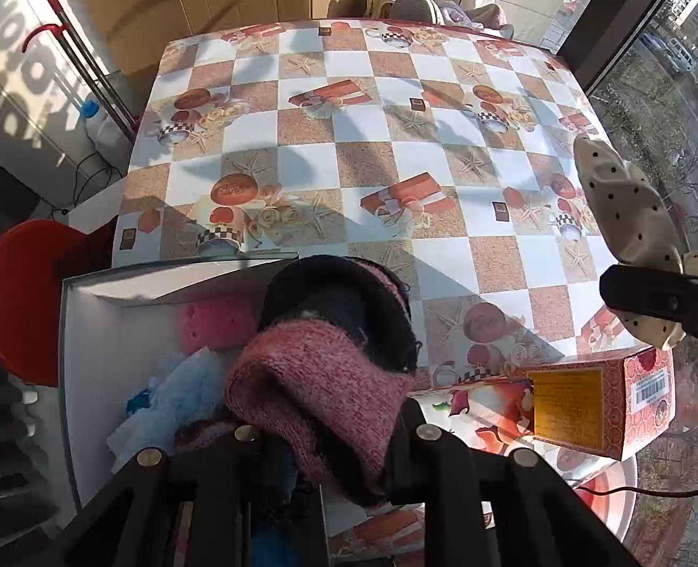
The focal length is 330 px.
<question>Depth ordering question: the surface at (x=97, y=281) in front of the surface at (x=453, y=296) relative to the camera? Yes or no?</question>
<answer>Yes.</answer>
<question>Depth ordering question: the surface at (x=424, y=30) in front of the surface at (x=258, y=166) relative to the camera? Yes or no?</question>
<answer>No.</answer>
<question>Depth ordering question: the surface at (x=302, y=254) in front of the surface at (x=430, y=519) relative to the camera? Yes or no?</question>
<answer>No.</answer>
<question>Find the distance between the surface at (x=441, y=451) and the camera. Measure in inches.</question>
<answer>2.8 inches.</answer>
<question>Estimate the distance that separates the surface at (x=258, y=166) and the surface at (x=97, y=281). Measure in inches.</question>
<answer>8.3 inches.</answer>
